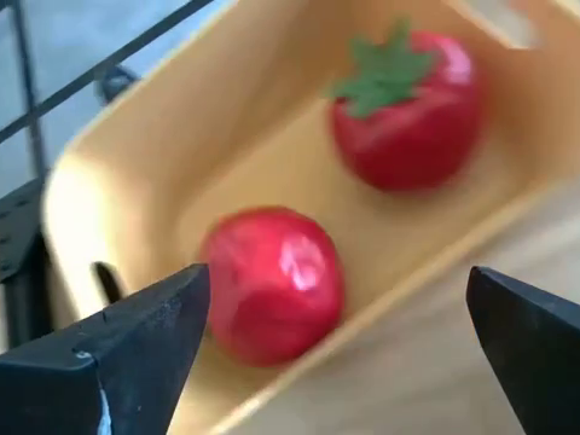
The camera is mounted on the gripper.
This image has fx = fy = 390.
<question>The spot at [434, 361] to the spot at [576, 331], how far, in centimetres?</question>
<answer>About 12.2cm apart.</answer>
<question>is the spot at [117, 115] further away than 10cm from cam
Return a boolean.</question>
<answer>true</answer>
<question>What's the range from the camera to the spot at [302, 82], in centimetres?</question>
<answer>Looks like 22.2cm.</answer>
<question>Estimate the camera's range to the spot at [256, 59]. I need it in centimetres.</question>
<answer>It's roughly 20.0cm from the lens.</answer>
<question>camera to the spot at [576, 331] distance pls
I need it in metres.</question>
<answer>The depth is 0.067m.</answer>
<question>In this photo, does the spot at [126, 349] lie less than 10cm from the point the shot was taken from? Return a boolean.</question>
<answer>true</answer>
